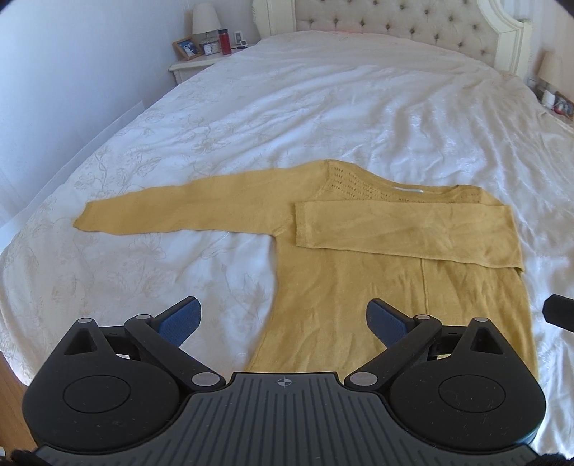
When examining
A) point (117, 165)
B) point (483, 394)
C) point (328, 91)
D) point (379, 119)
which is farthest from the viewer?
point (328, 91)

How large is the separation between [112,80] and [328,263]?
151.4 cm

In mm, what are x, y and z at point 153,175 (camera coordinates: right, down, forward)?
(-264, -132, 486)

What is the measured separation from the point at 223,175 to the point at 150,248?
0.186 m

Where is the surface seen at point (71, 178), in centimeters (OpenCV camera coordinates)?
(-50.3, -14.7, 47.3)

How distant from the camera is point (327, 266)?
0.352 meters

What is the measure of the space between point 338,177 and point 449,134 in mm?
360

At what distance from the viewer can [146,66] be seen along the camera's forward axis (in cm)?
122.5

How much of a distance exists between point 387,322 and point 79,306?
0.393m

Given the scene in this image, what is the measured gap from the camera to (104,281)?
33.1 cm

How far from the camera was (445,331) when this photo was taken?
84 millimetres

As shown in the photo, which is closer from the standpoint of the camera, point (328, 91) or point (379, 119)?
point (379, 119)

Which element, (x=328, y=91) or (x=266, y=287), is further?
(x=328, y=91)

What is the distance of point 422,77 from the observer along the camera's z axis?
0.761 m

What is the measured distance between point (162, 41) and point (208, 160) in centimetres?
149.9

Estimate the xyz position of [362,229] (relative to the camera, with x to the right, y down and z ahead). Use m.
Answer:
(0.115, -0.017, 0.381)

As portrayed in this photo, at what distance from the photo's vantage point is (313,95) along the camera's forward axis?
663mm

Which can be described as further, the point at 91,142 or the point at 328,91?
the point at 91,142

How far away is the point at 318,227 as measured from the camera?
1.280ft

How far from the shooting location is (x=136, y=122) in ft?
2.029

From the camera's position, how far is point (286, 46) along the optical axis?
3.342 ft

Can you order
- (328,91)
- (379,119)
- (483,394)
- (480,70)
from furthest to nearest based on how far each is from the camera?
(480,70) → (328,91) → (379,119) → (483,394)

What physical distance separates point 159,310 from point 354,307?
0.825 feet
